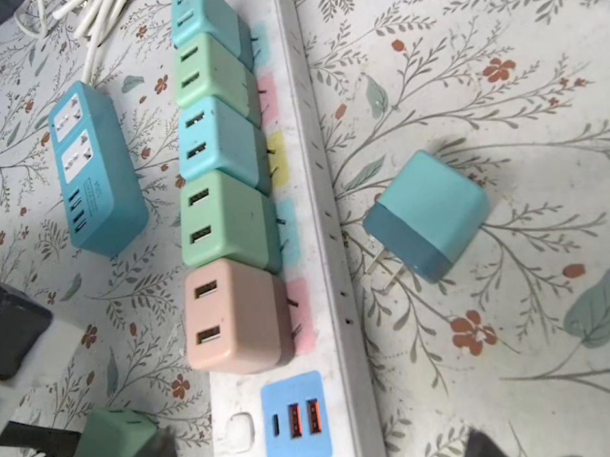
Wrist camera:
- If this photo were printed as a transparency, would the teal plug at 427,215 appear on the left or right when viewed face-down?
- left
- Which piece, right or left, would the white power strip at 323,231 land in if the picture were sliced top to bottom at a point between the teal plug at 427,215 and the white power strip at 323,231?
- left
